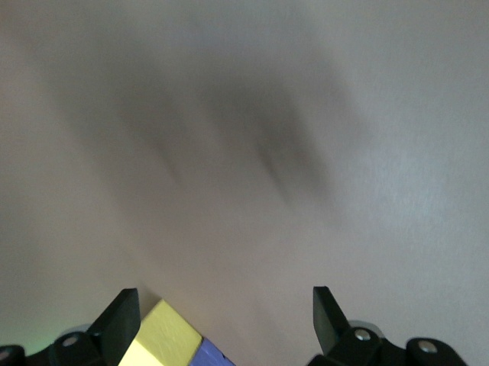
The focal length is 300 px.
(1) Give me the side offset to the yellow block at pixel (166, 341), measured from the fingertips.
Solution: The horizontal offset in the image from the tool tip to the yellow block at pixel (166, 341) is 6.7cm to the left.
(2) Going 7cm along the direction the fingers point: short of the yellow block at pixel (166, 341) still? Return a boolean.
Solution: true
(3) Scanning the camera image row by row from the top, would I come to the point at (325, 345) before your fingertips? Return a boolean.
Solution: False.
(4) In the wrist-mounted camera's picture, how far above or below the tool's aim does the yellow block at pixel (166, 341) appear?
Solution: In the eye-in-hand camera, the up/down gap between the gripper's aim and the yellow block at pixel (166, 341) is 11.0cm down.
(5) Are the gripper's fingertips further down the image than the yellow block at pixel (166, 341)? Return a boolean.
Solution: False.
